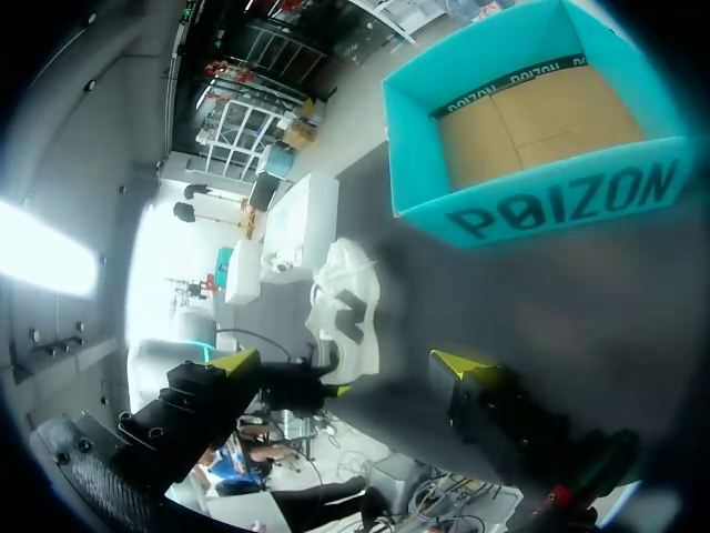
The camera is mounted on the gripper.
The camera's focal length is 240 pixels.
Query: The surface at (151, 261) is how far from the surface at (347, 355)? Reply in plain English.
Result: As the crow flies, the surface at (347, 355) to the surface at (151, 261) is 4.68m.
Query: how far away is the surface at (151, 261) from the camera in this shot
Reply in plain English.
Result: Looking through the camera, the surface at (151, 261) is about 3.27m away.
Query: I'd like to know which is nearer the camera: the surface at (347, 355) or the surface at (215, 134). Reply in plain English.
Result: The nearer to the camera, of the surface at (347, 355) and the surface at (215, 134), is the surface at (347, 355).
